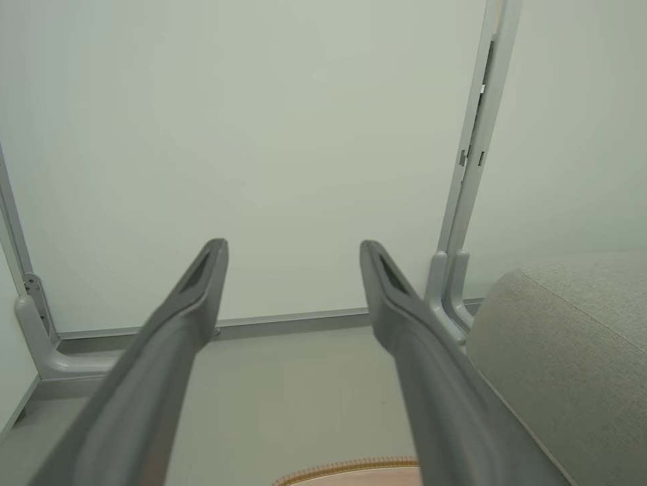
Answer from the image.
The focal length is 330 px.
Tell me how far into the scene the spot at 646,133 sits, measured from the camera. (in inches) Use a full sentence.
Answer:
The spot at 646,133 sits 35.6 in from the camera.
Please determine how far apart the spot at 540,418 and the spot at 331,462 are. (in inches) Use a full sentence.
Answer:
Taking depth into account, the spot at 540,418 and the spot at 331,462 are 13.4 in apart.
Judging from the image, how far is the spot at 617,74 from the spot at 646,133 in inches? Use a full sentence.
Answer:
The distance from the spot at 617,74 to the spot at 646,133 is 8.3 in.
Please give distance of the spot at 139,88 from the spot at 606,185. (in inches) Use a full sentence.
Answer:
The direct distance between the spot at 139,88 and the spot at 606,185 works out to 45.7 in.
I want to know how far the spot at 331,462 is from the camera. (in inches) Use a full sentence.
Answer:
The spot at 331,462 appears at a camera distance of 23.0 in.
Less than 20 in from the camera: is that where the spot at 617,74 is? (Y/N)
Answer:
N
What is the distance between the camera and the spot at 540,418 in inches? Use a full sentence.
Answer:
The spot at 540,418 sits 21.0 in from the camera.
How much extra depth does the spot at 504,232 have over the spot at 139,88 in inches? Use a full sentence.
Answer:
The camera's distance to the spot at 504,232 is greater than its distance to the spot at 139,88 by 15.0 in.
